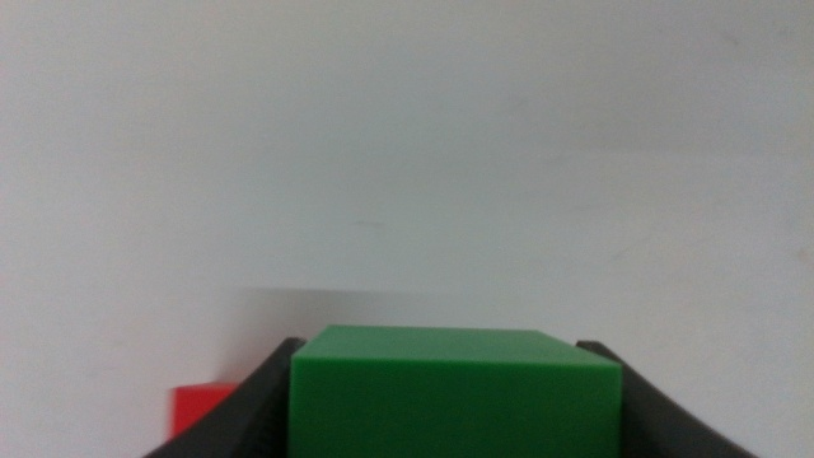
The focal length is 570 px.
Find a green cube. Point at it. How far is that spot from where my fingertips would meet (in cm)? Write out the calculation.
Where the fingertips would meet: pixel (439, 381), depth: about 11.9 cm
Green cube: pixel (408, 392), depth: about 9.4 cm
Forward = object depth - fingertip depth = 9.4 - 11.9 = -2.5 cm
Right of the fingertips: about -0.6 cm
Down from the fingertips: about -0.5 cm
Distance = sqrt(forward^2 + right^2 + down^2) = sqrt((-2.5)^2 + (-0.6)^2 + (-0.5)^2) = 2.6 cm
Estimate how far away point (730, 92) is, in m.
0.331
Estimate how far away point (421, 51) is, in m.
0.319
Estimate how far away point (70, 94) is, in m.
0.310
